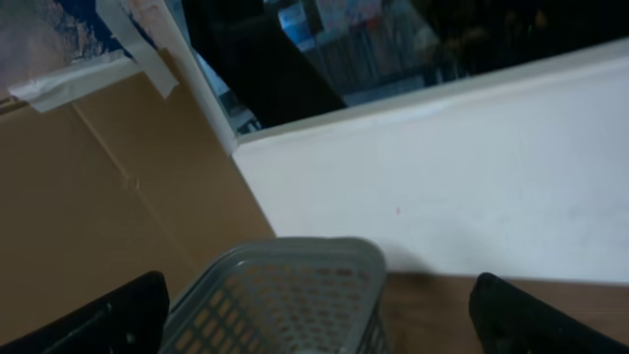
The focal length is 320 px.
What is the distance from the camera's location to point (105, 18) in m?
0.518

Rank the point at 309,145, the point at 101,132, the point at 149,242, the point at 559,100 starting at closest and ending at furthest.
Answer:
the point at 559,100 → the point at 101,132 → the point at 149,242 → the point at 309,145

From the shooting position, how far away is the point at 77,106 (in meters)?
0.473

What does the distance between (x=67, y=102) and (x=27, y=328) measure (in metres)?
0.311

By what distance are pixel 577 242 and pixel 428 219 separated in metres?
0.226

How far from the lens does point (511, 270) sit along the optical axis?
581 millimetres

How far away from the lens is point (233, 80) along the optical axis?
0.658 meters

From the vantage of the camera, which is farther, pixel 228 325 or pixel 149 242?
pixel 149 242

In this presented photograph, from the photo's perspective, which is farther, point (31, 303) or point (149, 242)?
point (149, 242)

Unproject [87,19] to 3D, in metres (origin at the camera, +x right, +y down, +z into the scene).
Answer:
(-0.363, -0.250, 0.498)

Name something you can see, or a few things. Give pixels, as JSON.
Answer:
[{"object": "grey mesh basket", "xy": [294, 257]}]

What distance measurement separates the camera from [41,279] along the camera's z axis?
1.398ft

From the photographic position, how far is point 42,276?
0.426 meters

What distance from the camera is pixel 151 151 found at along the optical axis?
0.566 m

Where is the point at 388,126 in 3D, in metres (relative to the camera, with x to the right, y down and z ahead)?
(0.120, -0.086, 0.539)

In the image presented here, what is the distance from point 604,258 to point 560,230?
7.4 centimetres

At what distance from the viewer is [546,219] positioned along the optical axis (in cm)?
50.0

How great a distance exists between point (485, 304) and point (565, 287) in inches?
23.82
